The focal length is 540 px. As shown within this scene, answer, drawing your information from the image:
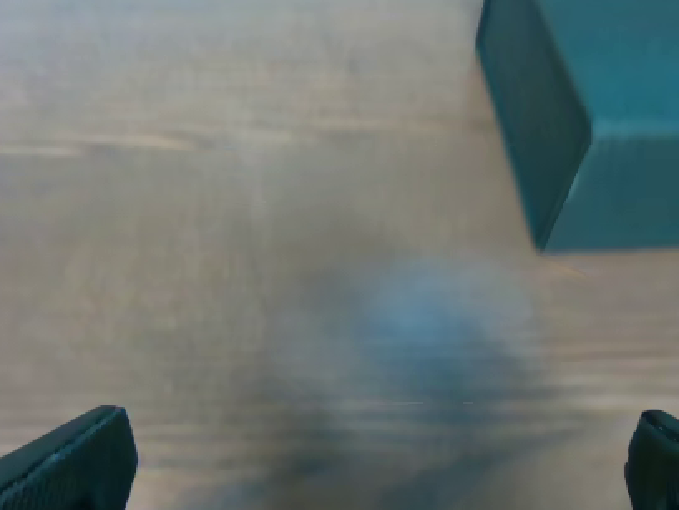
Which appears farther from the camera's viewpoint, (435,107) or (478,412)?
(435,107)

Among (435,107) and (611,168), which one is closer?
(611,168)

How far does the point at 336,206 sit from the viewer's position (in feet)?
0.941

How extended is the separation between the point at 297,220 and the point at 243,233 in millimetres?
29

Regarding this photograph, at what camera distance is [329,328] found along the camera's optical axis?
0.808 ft

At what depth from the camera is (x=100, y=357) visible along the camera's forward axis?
0.241 meters

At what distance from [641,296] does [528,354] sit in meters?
0.068

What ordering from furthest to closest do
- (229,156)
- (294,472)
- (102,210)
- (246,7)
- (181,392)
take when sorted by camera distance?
(246,7) > (229,156) > (102,210) > (181,392) > (294,472)

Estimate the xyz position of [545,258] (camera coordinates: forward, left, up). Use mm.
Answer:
(265, -104, -2)

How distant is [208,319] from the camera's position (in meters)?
0.250

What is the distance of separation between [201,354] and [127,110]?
6.89 inches

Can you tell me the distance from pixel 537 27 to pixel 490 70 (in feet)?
0.253

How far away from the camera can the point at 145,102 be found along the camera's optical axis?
0.338 m

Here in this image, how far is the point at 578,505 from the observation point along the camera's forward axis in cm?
19.9

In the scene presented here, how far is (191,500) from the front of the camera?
0.678 ft

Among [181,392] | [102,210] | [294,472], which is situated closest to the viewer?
[294,472]

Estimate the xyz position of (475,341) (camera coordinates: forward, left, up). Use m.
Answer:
(0.240, -0.062, -0.039)

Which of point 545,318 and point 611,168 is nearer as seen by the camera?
point 611,168

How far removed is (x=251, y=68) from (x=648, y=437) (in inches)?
12.96

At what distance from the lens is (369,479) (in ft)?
0.684

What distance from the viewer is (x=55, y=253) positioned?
0.273m

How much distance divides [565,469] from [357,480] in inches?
3.22

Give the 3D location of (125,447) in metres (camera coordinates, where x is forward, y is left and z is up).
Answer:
(0.098, 0.038, -0.034)
